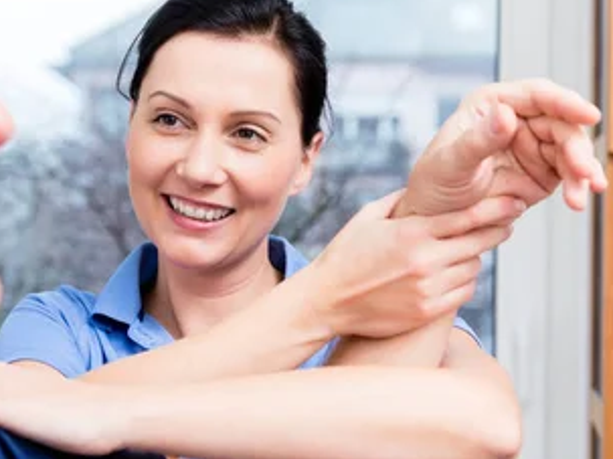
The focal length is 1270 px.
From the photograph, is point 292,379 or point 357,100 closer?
point 292,379

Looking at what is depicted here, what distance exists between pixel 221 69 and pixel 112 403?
23.7 inches

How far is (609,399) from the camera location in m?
2.33

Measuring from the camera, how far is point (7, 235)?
2.87 meters

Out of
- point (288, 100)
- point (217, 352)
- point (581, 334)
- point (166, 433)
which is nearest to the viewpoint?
point (166, 433)

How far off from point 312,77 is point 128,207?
4.35 feet

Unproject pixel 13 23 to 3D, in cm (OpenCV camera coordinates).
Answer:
(-67, -47, 287)

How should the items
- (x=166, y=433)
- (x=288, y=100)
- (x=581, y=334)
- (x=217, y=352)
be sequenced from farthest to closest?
(x=581, y=334)
(x=288, y=100)
(x=217, y=352)
(x=166, y=433)

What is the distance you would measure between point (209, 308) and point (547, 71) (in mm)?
1471

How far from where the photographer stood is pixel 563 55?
2.76 metres

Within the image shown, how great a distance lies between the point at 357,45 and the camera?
112 inches

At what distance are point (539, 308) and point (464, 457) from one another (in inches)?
69.3

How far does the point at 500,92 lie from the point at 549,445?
5.95 ft

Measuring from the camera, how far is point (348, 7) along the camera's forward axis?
112 inches

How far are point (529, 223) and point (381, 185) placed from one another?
1.09ft

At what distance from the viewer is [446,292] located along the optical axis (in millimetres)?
1189

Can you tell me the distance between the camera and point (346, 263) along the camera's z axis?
123cm

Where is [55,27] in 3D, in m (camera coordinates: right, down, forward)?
(-0.57, -0.46, 2.87)

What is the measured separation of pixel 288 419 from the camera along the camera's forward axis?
1011 mm

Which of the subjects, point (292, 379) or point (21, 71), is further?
point (21, 71)

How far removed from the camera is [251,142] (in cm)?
152

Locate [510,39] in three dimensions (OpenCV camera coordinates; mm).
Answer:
(438, -409, 2801)

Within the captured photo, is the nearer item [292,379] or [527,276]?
[292,379]
